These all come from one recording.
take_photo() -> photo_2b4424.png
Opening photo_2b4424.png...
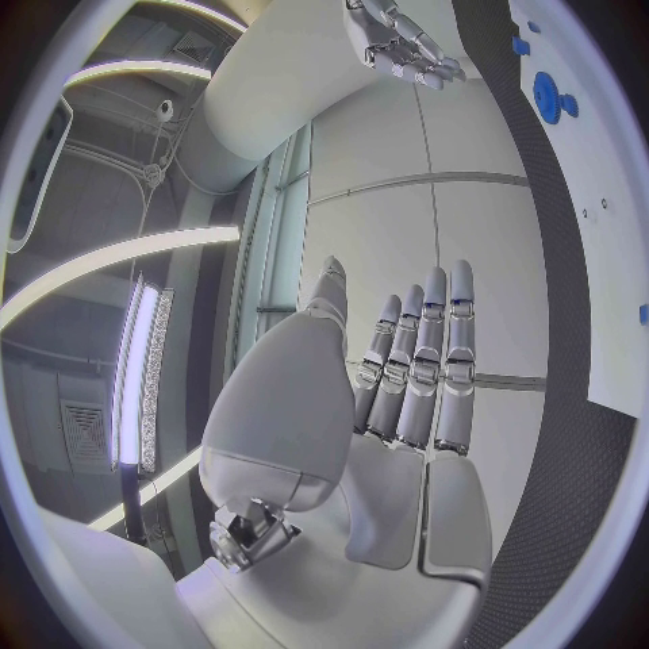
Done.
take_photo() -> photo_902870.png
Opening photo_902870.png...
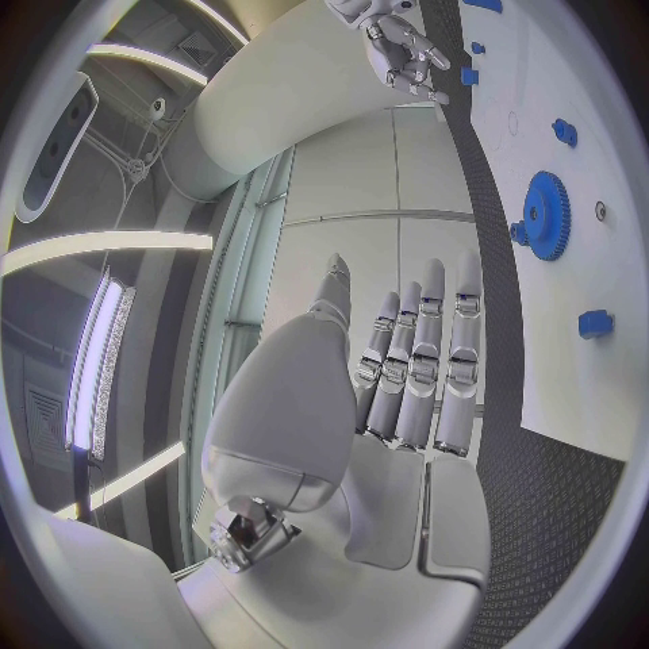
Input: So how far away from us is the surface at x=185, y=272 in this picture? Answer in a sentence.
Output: The scene depth at the surface at x=185, y=272 is 158.5cm.
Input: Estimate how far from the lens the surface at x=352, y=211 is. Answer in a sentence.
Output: The camera is separated from the surface at x=352, y=211 by 103.3cm.
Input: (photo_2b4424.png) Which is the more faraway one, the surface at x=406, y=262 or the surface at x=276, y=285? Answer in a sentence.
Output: Of the surface at x=406, y=262 and the surface at x=276, y=285, the more remote from the camera is the surface at x=276, y=285.
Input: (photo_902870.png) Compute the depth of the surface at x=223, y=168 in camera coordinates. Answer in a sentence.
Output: The depth of the surface at x=223, y=168 is 118.5cm.
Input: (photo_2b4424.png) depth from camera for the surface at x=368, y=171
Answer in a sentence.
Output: The surface at x=368, y=171 appears at a camera distance of 95.2cm.
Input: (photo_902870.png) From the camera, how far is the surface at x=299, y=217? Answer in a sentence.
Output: Relative to the camera, the surface at x=299, y=217 sits at a depth of 120.5cm.
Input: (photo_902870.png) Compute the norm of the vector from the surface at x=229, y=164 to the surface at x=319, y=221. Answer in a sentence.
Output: The vector from the surface at x=229, y=164 to the surface at x=319, y=221 has a length of 90.8cm.
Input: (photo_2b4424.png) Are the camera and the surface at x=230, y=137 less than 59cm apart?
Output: no
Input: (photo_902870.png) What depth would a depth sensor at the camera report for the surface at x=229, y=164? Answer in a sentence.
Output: The camera is separated from the surface at x=229, y=164 by 115.9cm.
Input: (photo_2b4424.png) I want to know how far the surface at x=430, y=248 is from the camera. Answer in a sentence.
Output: The surface at x=430, y=248 appears at a camera distance of 77.7cm.
